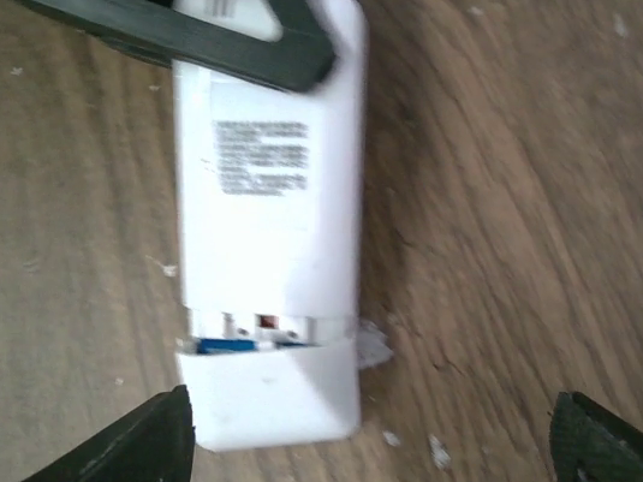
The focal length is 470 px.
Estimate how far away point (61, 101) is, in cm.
19.0
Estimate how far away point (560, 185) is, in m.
0.177
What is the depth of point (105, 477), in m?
0.066
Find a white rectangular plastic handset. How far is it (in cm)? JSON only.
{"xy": [271, 159], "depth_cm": 13.3}
